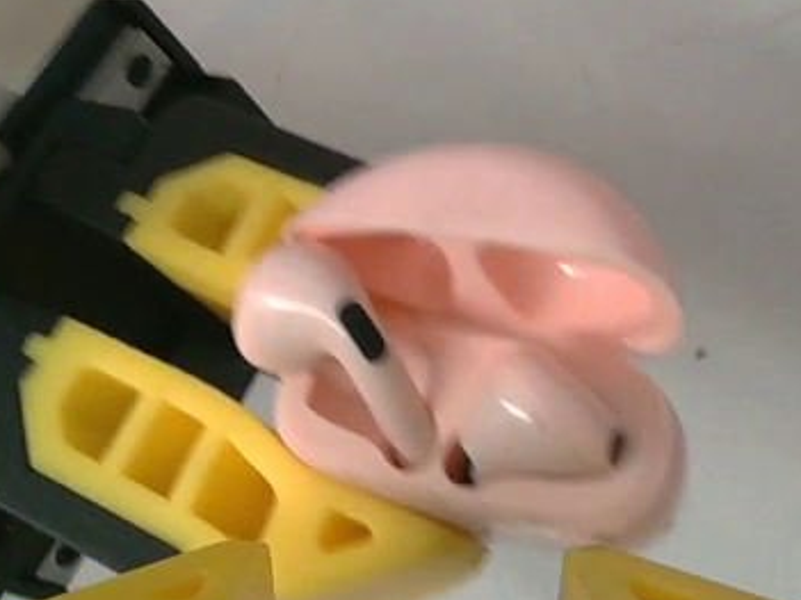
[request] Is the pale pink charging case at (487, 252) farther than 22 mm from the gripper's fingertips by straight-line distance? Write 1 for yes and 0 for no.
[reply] 1
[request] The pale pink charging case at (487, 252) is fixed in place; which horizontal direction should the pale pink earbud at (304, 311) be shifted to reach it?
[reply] right
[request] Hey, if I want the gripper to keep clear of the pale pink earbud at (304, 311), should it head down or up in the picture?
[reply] down
